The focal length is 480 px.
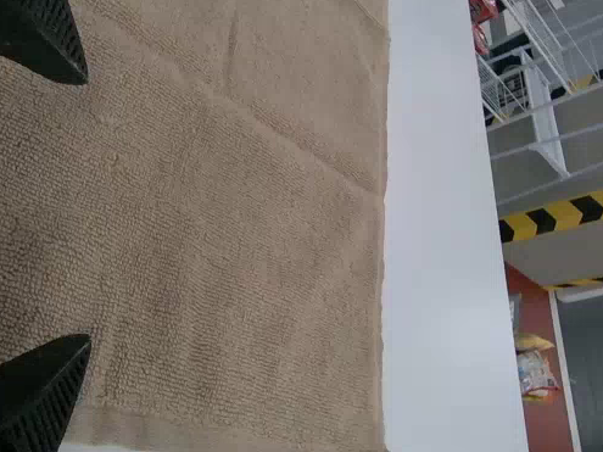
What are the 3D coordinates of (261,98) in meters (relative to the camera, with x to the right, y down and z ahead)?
(-0.026, -0.083, 0.307)

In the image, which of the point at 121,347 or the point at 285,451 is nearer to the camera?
the point at 121,347

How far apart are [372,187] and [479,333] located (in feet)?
0.566

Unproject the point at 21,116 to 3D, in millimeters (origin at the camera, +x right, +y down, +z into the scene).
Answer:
(-119, -47, 196)

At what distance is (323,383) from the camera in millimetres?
275

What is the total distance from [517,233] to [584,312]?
142.4 centimetres

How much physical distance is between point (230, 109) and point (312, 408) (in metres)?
0.177

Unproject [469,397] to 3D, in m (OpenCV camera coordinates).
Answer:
(0.132, 0.136, 0.388)

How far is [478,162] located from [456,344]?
0.763 feet

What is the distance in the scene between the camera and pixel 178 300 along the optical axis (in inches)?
8.93

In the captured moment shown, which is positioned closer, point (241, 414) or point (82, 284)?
point (82, 284)

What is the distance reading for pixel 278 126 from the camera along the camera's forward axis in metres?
0.310

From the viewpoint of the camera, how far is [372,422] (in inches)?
11.58

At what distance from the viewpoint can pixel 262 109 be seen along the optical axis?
304 mm

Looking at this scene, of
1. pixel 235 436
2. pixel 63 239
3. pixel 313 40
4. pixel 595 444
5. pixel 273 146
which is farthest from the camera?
pixel 595 444

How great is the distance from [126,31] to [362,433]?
0.261m

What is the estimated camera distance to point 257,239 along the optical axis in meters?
0.271

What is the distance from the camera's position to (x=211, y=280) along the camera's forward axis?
0.243 meters

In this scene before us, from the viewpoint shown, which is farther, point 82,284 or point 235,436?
point 235,436

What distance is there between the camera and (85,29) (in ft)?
0.749

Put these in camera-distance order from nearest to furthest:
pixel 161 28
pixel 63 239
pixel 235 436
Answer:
pixel 63 239 → pixel 235 436 → pixel 161 28

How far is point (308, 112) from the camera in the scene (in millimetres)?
338

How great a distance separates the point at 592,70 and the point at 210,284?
2566mm
